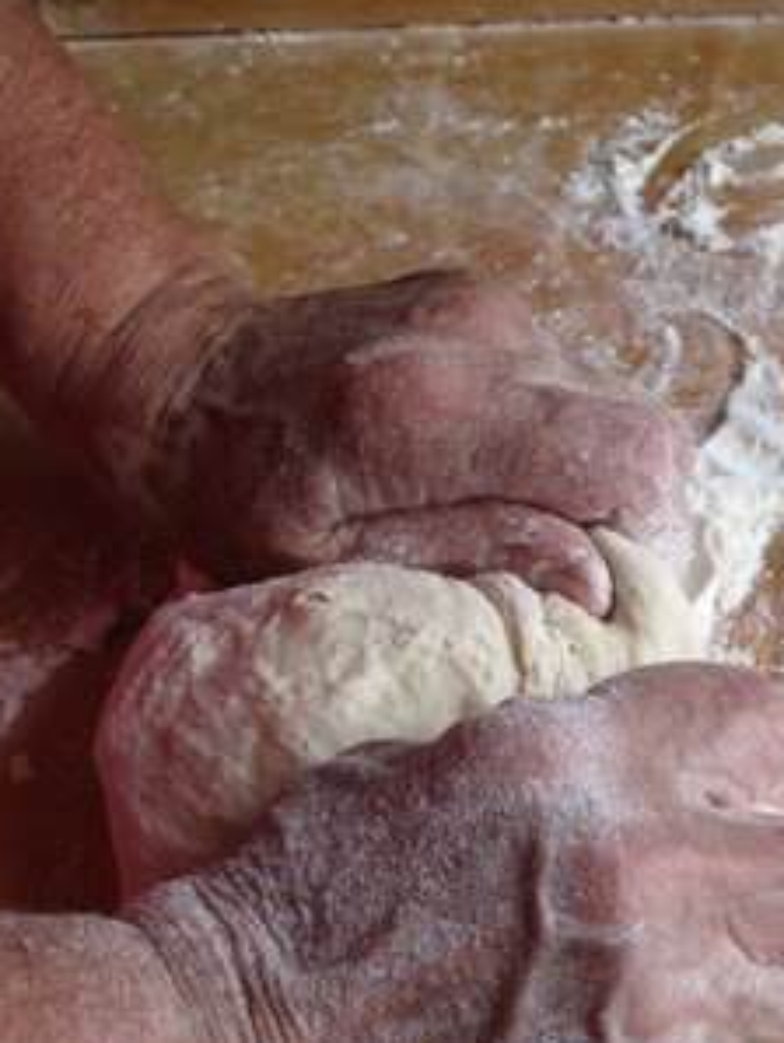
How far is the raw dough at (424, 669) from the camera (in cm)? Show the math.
Endpoints: (105, 810), (668, 570)
True span ≈ 10.8 cm
Span in pixels = sqrt((668 - 105)^2 + (810 - 570)^2) = 612 px
Focal length ≈ 1700 px
Distance from the camera = focal length * true span / span in pixels = 1700 * 10.8 / 612 = 30.0 cm
